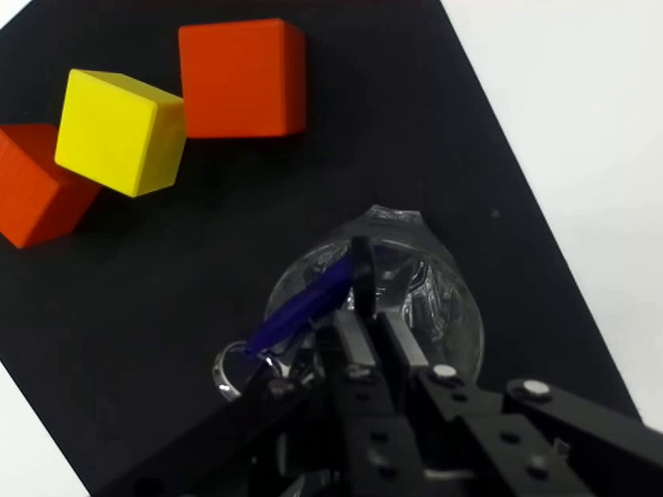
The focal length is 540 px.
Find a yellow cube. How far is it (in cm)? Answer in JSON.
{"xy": [119, 146], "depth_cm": 27.1}
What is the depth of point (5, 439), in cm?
43.3
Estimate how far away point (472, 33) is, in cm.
25.9
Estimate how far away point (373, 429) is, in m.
0.098
